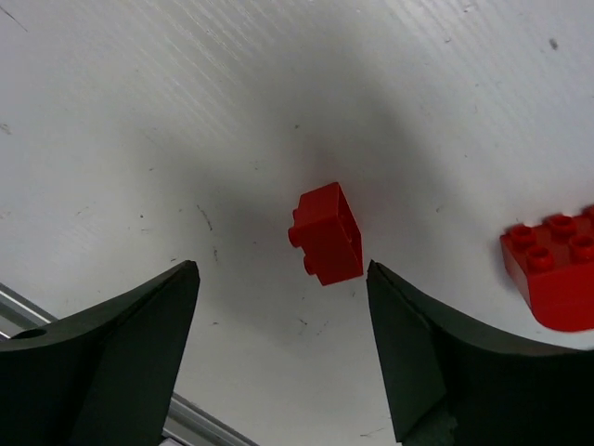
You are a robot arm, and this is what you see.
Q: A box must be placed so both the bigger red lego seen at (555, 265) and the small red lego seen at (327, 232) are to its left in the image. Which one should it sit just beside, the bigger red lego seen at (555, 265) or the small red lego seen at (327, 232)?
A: the bigger red lego
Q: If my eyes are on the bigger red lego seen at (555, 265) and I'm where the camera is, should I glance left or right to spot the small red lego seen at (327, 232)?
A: left
